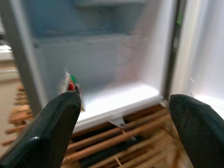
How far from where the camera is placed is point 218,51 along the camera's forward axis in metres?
0.327

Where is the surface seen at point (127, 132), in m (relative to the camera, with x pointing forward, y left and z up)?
(0.404, -0.043, -0.136)

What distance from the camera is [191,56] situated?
1.098 feet

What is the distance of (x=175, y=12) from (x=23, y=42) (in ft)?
1.183

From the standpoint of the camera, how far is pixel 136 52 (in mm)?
552

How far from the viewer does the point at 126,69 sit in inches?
24.12

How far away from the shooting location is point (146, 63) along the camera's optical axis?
0.516 metres

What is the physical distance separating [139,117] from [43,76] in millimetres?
318

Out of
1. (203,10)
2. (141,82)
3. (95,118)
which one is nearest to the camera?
(203,10)

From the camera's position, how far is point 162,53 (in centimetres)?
43.8

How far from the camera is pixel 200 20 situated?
30.1cm

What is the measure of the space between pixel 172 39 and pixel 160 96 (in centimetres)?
18.6

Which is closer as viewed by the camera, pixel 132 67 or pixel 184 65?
pixel 184 65

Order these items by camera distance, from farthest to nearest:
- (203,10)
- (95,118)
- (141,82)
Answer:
(141,82)
(95,118)
(203,10)

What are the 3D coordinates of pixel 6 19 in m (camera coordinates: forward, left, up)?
(0.225, 0.165, 0.101)

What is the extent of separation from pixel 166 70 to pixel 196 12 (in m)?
0.179

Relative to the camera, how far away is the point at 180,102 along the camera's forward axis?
0.086 meters

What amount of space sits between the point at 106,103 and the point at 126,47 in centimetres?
24.5

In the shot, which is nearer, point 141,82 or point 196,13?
point 196,13

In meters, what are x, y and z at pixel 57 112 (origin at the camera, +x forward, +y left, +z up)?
(0.068, 0.026, -0.013)

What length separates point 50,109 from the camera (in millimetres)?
69

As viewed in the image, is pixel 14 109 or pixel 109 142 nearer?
pixel 109 142

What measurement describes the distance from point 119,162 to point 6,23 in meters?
0.516
